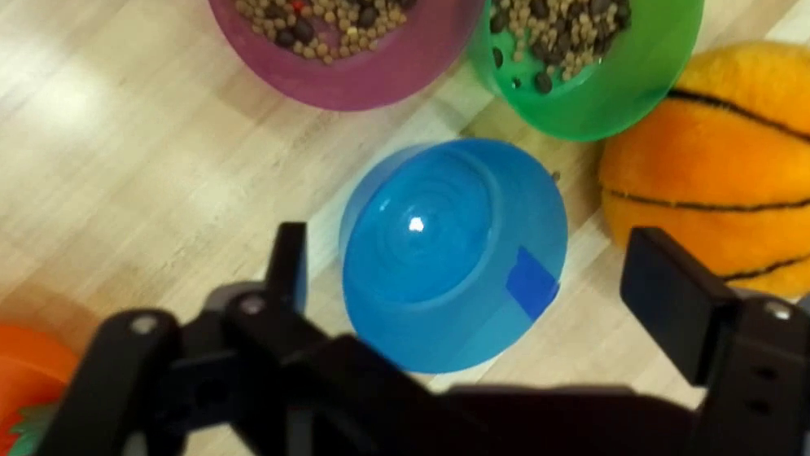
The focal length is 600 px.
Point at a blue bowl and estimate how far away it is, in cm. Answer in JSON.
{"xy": [440, 330], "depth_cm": 32.3}
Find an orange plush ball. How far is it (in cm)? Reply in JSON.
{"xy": [741, 175], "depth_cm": 27.9}
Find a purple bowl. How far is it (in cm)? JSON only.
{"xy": [358, 81], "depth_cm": 27.8}
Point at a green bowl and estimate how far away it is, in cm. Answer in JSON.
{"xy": [663, 28], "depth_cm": 29.7}
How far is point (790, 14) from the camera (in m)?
0.35
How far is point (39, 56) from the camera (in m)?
0.25
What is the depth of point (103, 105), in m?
0.26
